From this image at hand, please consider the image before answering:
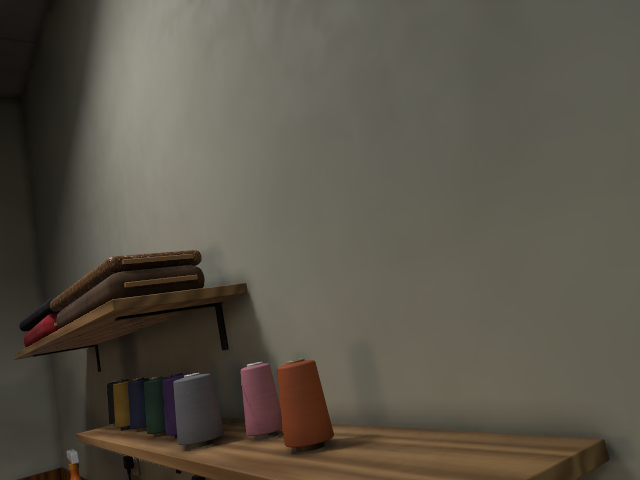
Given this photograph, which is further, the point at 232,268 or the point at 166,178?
the point at 166,178

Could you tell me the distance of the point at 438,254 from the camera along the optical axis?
67.7 centimetres

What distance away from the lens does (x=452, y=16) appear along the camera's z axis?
636 millimetres

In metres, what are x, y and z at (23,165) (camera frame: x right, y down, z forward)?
(-1.601, -0.402, 3.024)

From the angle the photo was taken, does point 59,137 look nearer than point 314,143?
No

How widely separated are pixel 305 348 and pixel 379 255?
252mm

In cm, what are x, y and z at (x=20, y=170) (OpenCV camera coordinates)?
(-160.9, -37.3, 300.9)

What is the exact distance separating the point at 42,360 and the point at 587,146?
295.6 centimetres

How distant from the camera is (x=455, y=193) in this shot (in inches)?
25.59

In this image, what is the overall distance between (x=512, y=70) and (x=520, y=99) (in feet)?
0.106

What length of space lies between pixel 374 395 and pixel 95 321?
22.69 inches

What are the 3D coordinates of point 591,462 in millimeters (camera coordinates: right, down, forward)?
(244, 200, 504)

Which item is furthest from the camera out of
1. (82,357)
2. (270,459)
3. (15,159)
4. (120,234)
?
(15,159)

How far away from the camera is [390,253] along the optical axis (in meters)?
0.746

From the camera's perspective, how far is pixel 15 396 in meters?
2.757

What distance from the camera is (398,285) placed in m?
0.738

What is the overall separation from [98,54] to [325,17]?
48.94 inches

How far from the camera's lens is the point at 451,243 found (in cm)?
66.0

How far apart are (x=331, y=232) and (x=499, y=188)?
0.308 meters

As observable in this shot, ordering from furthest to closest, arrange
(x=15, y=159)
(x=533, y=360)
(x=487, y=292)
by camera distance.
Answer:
(x=15, y=159), (x=487, y=292), (x=533, y=360)

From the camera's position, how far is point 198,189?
1238mm

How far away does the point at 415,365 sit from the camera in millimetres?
722

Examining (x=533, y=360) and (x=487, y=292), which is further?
(x=487, y=292)
